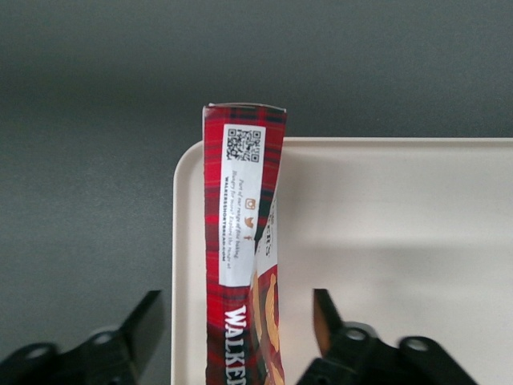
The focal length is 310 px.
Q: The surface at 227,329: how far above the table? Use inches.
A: 4.8
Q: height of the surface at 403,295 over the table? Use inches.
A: 0.0
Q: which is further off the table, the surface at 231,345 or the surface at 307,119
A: surface at 231,345
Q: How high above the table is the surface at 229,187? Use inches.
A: 4.9
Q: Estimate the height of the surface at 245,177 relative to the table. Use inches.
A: 4.9
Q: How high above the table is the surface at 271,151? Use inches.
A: 4.8
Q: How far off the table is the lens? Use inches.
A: 9.7
